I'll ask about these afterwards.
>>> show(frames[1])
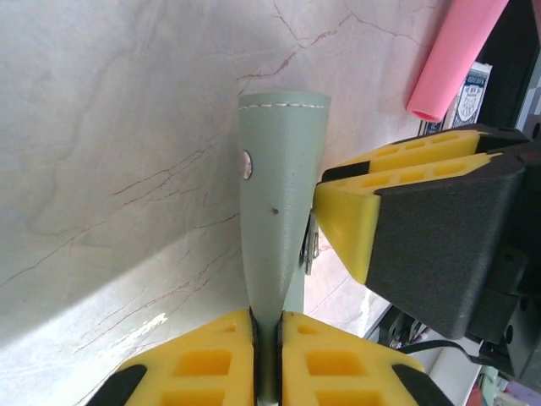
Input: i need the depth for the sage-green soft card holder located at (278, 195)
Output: Close to 76 mm.
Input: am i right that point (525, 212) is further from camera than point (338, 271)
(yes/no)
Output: No.
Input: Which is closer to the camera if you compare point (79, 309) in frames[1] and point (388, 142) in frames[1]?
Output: Point (79, 309) in frames[1] is in front.
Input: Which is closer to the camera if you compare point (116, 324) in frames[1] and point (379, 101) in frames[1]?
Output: Point (116, 324) in frames[1] is closer to the camera.
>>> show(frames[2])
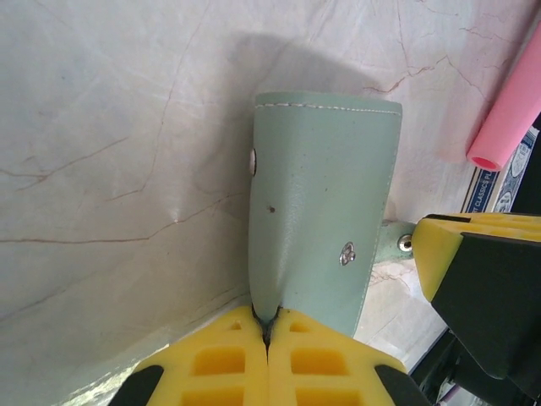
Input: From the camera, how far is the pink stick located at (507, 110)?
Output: Somewhere near 206 mm.
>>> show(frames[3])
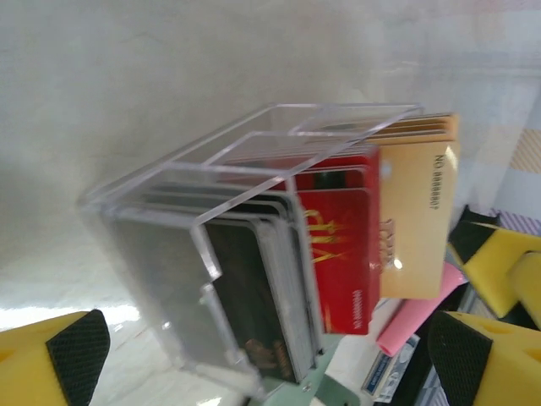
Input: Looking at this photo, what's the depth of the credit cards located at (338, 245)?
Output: Looks like 131 mm.
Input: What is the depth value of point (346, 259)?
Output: Close to 134 mm.
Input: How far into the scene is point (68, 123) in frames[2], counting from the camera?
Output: Roughly 60 mm from the viewpoint.
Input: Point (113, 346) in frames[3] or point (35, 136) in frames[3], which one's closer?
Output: Point (35, 136) in frames[3] is nearer the lens.
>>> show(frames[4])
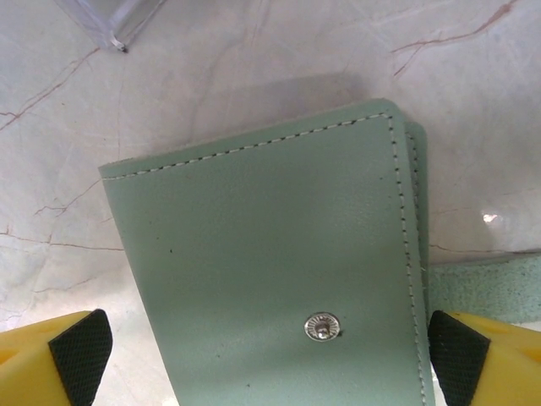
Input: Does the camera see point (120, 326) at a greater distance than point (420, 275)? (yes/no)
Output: Yes.
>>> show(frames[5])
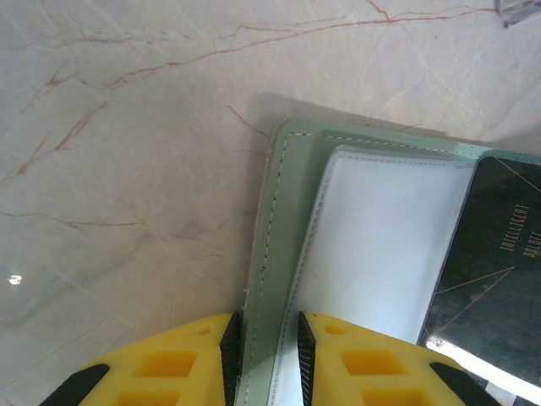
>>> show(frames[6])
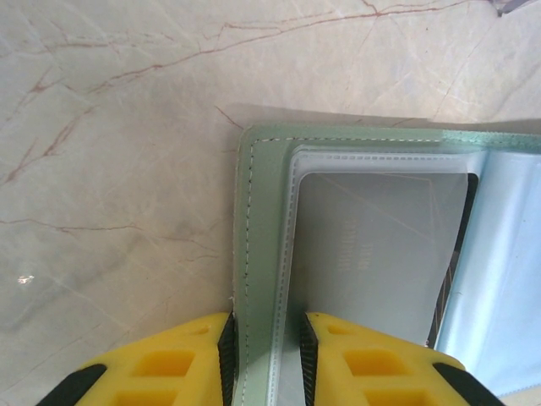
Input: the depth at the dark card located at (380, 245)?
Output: Approximately 96 mm.
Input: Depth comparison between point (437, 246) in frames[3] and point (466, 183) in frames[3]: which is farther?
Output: The more distant is point (466, 183) in frames[3].
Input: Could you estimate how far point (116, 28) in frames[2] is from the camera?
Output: I'd estimate 61 mm.
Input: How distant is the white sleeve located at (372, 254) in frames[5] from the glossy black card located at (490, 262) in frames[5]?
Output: Just about 41 mm.
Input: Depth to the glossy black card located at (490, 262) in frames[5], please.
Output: Depth: 103 mm.
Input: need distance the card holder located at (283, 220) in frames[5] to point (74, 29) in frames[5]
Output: The distance is about 59 mm.
